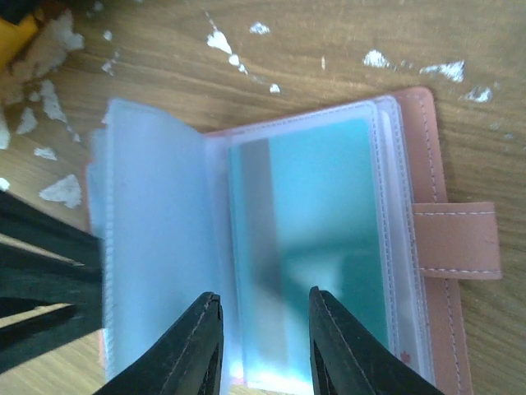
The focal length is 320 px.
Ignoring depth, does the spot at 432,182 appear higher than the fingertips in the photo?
Yes
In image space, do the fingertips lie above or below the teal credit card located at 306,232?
Below
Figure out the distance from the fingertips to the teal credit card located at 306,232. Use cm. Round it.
Approximately 3cm
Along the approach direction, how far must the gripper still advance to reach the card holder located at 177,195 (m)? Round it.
Approximately 0.03m
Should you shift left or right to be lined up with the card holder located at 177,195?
Left
